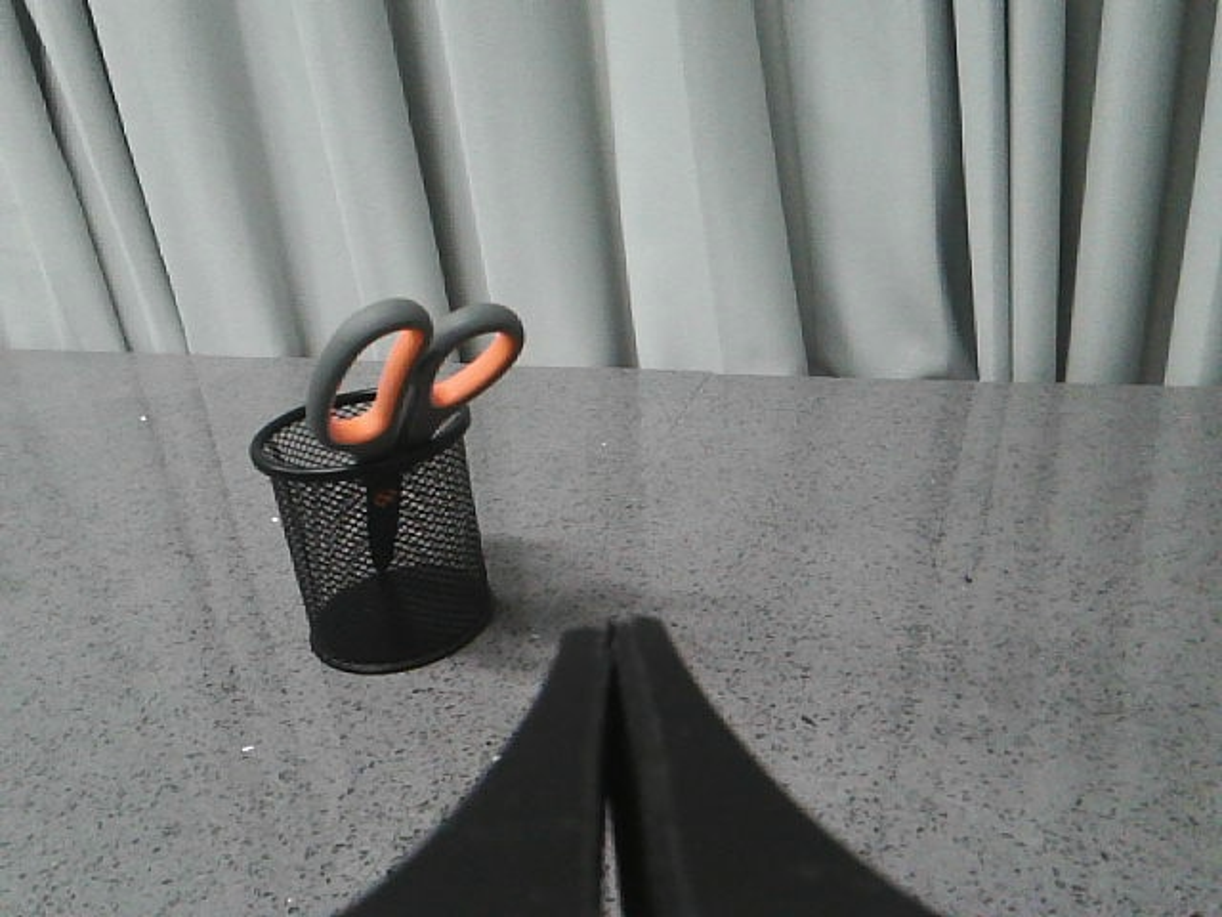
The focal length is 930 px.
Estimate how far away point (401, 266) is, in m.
0.76
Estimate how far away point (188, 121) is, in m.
0.75
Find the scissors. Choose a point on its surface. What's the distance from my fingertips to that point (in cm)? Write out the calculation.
Where the fingertips would meet: at (623, 692), depth ≈ 11.7 cm
Scissors: at (413, 409), depth ≈ 33.6 cm
Ahead = object depth − fingertip depth = 33.6 − 11.7 = 21.9 cm
Right of the fingertips ≈ -7.4 cm
Down from the fingertips ≈ -4.2 cm
Straight-line distance = √(ahead² + right² + down²) = √(21.9² + (-7.4)² + (-4.2)²) = 23.5 cm
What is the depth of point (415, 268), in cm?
75.5
